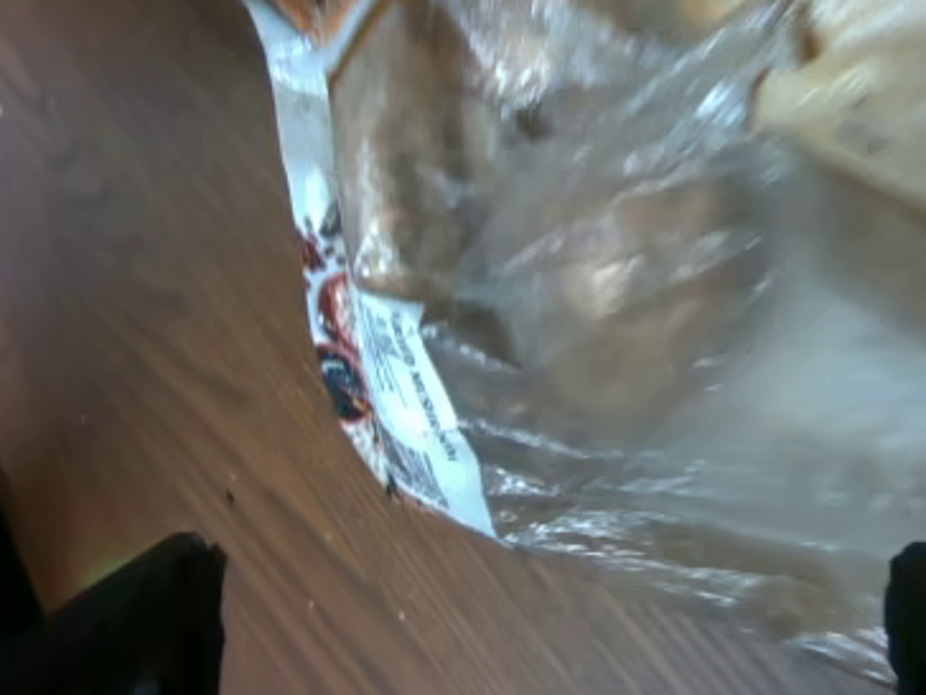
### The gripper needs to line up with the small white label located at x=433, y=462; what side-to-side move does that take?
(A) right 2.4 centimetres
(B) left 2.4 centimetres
(B)

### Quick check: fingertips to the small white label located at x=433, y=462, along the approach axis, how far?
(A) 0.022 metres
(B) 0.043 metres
(B)

